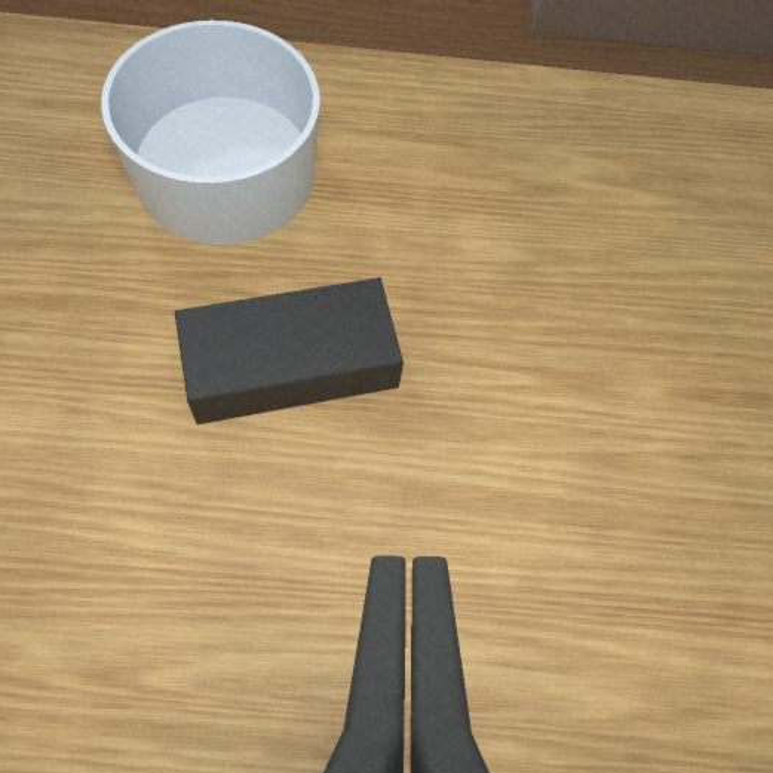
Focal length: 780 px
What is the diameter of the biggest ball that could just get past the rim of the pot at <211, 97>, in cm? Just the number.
9.9
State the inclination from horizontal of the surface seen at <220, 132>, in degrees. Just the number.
0
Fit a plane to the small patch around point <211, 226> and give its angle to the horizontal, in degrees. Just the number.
86
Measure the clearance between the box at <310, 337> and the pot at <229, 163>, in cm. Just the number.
5.0
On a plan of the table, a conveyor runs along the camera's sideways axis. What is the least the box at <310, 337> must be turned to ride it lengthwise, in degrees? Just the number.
13
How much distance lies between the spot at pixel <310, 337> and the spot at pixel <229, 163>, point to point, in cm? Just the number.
12.9
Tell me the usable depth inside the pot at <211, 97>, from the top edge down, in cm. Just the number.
4.6
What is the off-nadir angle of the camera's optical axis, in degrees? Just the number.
25
